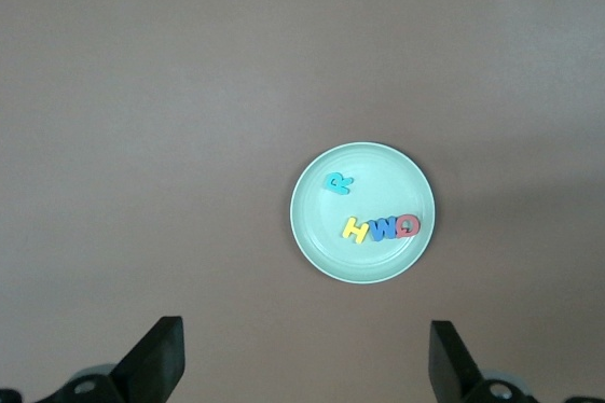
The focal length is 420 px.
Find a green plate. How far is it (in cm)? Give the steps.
Pixel: (389, 186)
Edge pixels: (290, 212), (435, 212)
Apparent size = 435 - 290 = 145 px
True size ≈ 20.1 cm
Distance = focal length × true size / apparent size = 420 × 20.1 / 145 = 58.2 cm
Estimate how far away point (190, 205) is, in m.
0.61
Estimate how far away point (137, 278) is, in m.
0.63
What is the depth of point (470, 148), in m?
0.58
